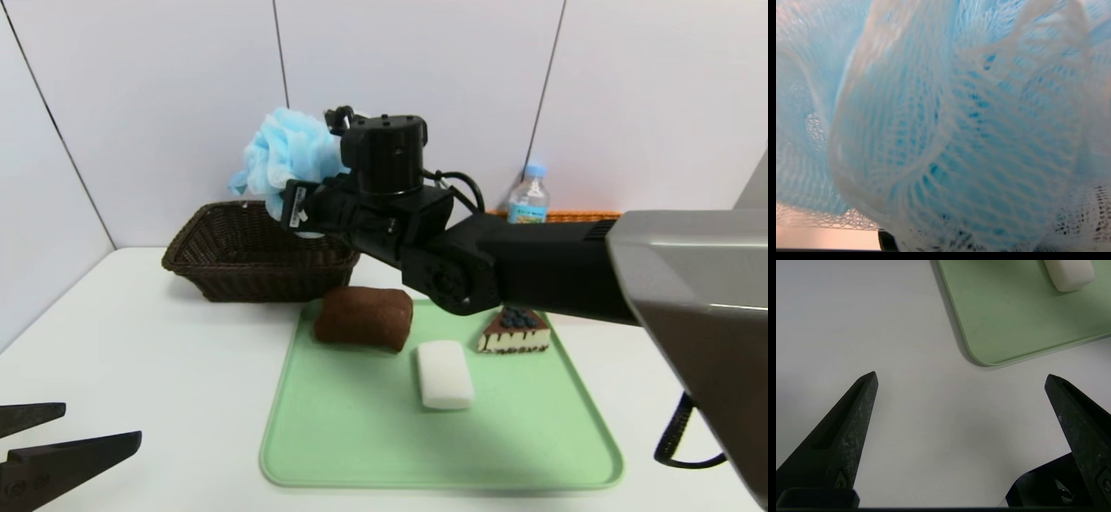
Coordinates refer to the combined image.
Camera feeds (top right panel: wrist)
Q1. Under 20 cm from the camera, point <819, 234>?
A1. No

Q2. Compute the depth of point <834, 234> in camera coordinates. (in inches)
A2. 14.8 in

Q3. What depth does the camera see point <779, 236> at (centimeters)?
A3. 41.8 cm

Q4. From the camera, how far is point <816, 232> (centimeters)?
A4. 39.1 cm

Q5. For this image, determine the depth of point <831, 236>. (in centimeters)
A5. 37.5 cm

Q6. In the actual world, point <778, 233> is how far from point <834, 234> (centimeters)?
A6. 13.5 cm

